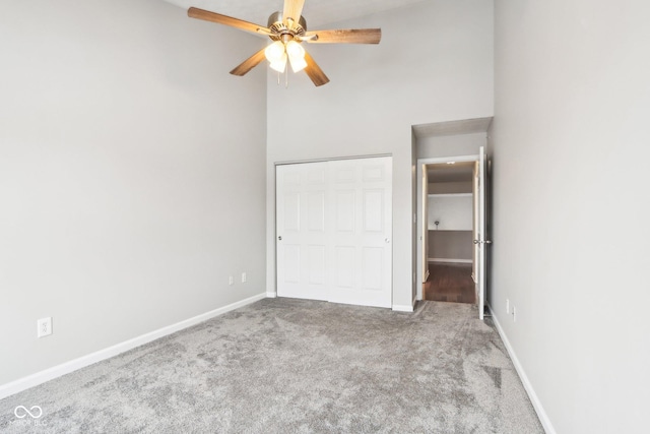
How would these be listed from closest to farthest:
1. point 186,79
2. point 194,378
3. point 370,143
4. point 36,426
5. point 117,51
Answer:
point 36,426 < point 194,378 < point 117,51 < point 186,79 < point 370,143

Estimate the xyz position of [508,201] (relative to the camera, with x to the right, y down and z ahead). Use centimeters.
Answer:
(160, -13, 288)

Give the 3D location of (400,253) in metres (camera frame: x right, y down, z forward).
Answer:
(0.91, 0.44, 3.99)

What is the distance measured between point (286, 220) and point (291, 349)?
2103 millimetres

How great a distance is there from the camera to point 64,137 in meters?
2.44

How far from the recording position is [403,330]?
10.8ft

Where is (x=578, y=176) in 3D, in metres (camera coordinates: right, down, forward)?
(1.05, -0.17, 1.37)

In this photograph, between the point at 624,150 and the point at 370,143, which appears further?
the point at 370,143

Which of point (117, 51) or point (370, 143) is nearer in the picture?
point (117, 51)

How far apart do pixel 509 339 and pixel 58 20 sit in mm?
4259

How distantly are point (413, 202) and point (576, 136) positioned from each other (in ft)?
9.35

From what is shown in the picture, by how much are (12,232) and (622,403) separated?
3.21m

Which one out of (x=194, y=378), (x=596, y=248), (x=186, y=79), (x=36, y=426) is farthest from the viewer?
(x=186, y=79)

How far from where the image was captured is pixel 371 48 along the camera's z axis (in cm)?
408

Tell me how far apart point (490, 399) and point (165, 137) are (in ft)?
11.1

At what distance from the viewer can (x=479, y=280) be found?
152 inches

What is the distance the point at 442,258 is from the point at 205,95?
746 centimetres

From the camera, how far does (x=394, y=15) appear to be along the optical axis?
4.01 meters

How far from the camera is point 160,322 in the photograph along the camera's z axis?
317 cm

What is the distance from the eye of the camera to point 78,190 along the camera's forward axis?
8.28 feet

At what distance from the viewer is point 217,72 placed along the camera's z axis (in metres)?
3.77

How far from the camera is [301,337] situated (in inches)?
123

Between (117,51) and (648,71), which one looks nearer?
(648,71)
